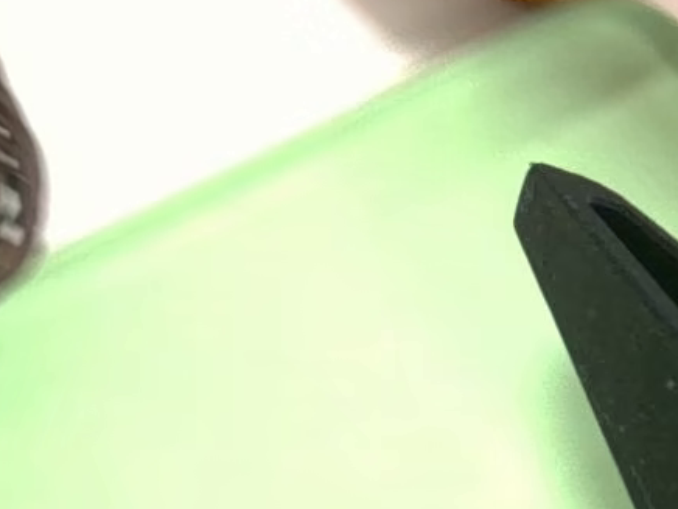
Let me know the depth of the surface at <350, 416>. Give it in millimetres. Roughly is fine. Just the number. 339
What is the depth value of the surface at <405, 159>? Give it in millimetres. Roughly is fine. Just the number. 387
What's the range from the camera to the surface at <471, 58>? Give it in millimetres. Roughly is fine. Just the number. 418
